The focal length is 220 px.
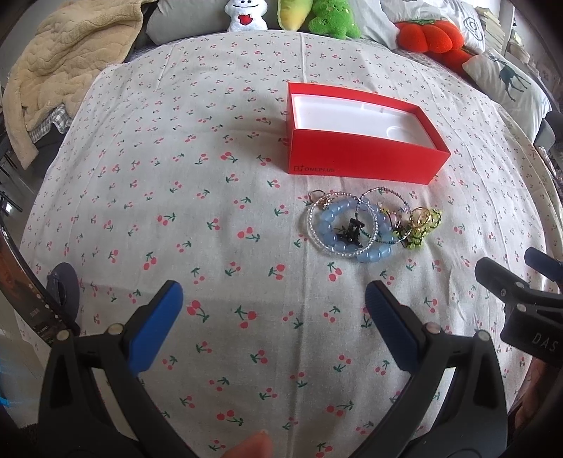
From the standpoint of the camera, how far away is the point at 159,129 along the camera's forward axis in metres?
0.25

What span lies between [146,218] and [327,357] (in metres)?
0.20

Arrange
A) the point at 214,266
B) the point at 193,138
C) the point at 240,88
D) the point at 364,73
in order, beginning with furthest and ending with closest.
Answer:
the point at 364,73
the point at 240,88
the point at 193,138
the point at 214,266

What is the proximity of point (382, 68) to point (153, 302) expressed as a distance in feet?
1.71

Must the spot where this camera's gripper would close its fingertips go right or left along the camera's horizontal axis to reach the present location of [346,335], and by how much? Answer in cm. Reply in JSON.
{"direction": "right", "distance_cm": 5.4}

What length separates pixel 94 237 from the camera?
0.18m

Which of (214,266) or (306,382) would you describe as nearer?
(306,382)

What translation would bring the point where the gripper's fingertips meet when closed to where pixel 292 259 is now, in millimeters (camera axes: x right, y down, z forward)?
(17, -5, 38)

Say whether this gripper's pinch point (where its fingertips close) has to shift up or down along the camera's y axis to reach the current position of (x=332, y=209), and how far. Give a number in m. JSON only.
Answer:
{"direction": "up", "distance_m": 0.046}

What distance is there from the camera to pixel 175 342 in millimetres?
131

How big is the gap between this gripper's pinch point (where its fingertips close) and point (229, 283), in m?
0.04

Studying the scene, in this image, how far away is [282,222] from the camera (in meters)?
0.18

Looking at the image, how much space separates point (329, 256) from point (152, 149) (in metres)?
0.23

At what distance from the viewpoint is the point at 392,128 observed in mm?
211

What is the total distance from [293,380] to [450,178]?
0.30 m

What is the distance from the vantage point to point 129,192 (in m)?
0.20

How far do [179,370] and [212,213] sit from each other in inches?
5.29

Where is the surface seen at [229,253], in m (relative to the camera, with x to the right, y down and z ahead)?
(-0.034, 0.025, 0.171)

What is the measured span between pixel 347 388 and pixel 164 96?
1.497 ft

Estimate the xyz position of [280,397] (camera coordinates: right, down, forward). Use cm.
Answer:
(0.6, 12.2, 11.3)

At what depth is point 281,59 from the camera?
0.33 m

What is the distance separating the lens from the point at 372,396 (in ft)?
0.35

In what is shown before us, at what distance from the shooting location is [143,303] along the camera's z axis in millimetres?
146

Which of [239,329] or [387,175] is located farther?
[387,175]

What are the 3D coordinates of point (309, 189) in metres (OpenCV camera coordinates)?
(0.035, -0.031, 0.204)

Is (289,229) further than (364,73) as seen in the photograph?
No

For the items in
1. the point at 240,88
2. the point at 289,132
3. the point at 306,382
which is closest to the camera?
the point at 306,382
